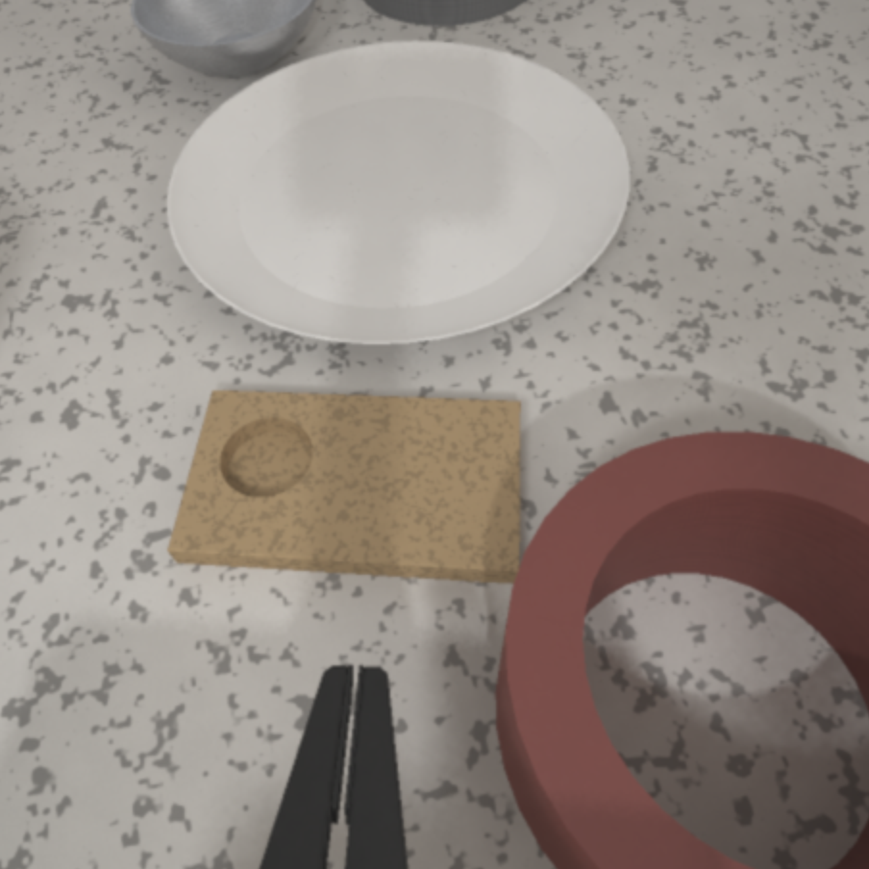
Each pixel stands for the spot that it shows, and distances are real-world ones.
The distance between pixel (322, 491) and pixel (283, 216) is 129 mm.
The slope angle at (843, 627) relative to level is 90°.
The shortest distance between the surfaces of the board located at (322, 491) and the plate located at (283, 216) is 17 mm.
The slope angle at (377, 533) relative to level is 0°.
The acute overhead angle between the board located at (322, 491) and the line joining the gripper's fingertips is 4°.
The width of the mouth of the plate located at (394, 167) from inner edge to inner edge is 173 mm.
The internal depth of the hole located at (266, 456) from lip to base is 8 mm.
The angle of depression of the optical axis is 57°.
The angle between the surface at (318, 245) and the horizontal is 0°.
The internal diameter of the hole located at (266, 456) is 28 mm.
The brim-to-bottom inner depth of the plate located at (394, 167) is 10 mm.
